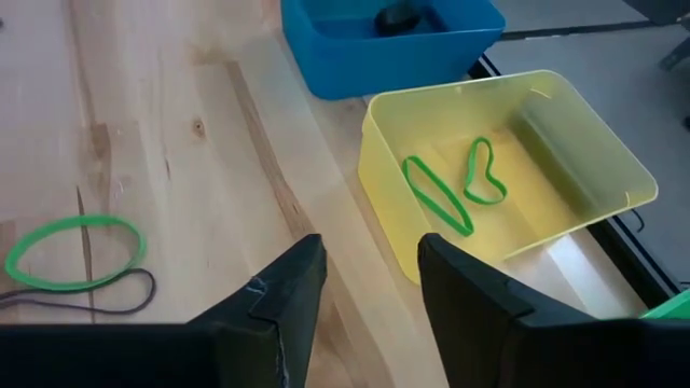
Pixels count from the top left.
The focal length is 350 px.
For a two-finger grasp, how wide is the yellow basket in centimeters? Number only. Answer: 18.8
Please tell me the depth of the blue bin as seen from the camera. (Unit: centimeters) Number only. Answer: 27.8
